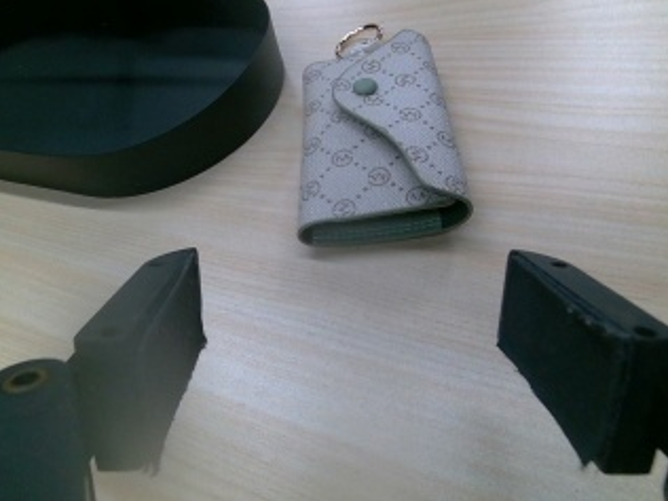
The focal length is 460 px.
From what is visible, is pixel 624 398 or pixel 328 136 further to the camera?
pixel 328 136

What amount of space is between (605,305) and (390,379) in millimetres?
88

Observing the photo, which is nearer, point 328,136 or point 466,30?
point 328,136

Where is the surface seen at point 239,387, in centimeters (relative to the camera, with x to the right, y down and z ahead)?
(-3.3, 4.8, 15.9)

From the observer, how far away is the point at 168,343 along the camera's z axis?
0.08 meters

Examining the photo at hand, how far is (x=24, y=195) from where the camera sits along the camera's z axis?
9.48 inches

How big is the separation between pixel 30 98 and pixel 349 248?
0.852 ft

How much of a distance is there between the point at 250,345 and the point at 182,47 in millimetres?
219

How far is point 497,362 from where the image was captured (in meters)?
0.15

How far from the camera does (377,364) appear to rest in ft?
0.51

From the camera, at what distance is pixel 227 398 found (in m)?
0.16

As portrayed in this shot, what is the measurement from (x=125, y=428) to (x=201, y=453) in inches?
3.58

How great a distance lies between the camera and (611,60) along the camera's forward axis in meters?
0.22

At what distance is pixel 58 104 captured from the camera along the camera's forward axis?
0.28 meters

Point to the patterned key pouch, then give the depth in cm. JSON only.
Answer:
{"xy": [383, 138], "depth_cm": 18.4}

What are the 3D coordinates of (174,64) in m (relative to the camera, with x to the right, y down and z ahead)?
(-0.101, -0.117, 0.284)

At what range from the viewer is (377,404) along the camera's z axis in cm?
14.8

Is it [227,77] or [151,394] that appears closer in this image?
[151,394]
